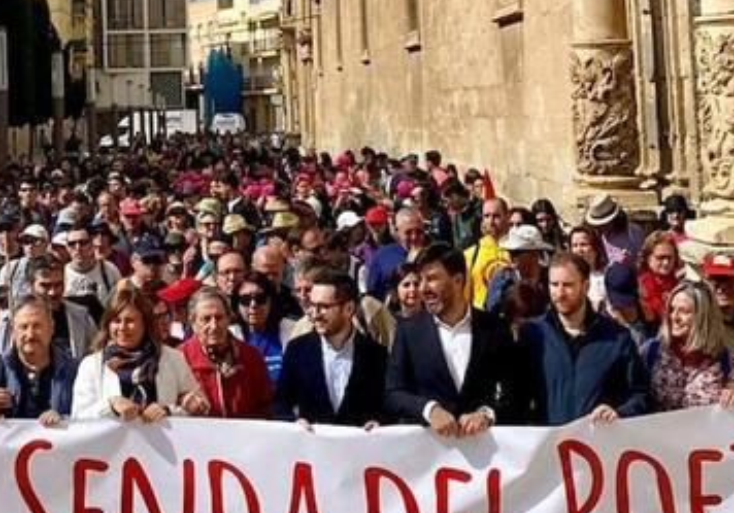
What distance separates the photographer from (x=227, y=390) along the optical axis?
5.54 meters

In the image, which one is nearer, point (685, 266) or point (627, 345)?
point (627, 345)

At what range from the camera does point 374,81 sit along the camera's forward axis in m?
33.6

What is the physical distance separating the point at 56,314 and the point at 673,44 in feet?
30.2

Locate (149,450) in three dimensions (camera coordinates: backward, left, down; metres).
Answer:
(-5.24, 0.81, 0.73)

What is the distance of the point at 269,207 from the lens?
1238 cm

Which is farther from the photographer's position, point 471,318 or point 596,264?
point 596,264

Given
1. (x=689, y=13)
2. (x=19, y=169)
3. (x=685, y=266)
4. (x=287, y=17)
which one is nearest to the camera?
(x=685, y=266)

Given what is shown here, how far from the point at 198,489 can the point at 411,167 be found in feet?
45.3

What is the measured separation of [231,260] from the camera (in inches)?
300

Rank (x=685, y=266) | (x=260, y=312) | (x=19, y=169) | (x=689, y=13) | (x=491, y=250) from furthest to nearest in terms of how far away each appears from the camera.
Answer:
(x=19, y=169)
(x=689, y=13)
(x=491, y=250)
(x=685, y=266)
(x=260, y=312)

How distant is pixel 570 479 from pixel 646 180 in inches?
386

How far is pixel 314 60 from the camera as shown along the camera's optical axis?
50.9 meters

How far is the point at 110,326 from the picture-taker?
216 inches

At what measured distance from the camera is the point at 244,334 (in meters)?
6.80

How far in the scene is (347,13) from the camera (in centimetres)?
3957

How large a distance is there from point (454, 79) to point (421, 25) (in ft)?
12.5

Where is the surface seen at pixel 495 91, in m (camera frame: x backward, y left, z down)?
(-19.27, -1.72, -2.22)

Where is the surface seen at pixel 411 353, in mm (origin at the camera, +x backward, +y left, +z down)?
(-5426, -167, 370)

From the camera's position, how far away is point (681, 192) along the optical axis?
46.1ft

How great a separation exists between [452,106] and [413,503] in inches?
698

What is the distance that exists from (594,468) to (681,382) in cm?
56

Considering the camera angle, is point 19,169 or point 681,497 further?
point 19,169
